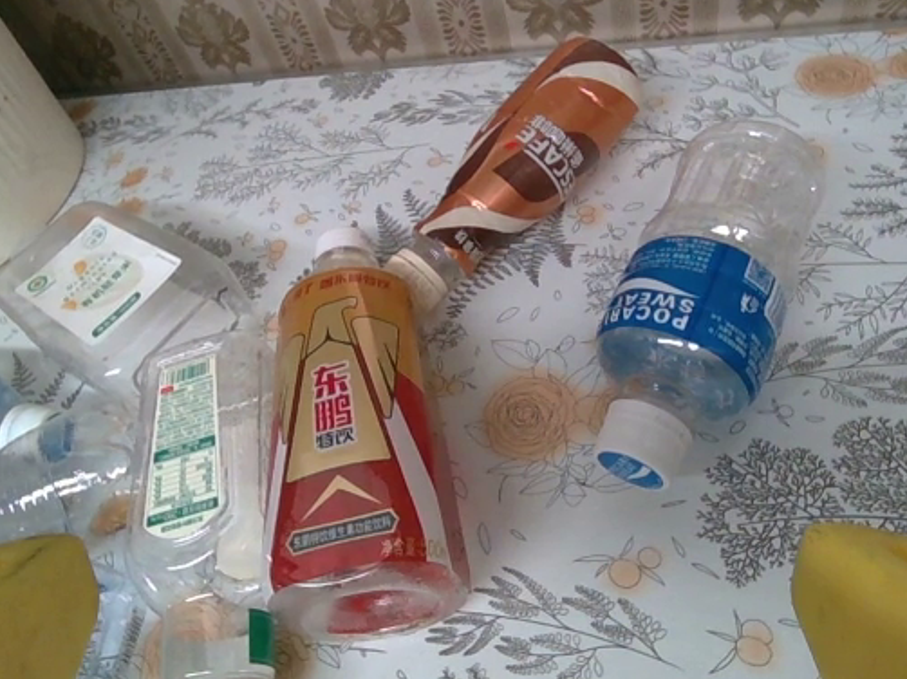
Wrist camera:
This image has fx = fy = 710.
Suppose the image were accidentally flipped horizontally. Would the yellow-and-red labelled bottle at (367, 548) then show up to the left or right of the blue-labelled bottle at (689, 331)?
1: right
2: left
1
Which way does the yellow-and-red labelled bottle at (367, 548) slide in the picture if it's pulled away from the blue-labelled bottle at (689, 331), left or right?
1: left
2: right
1
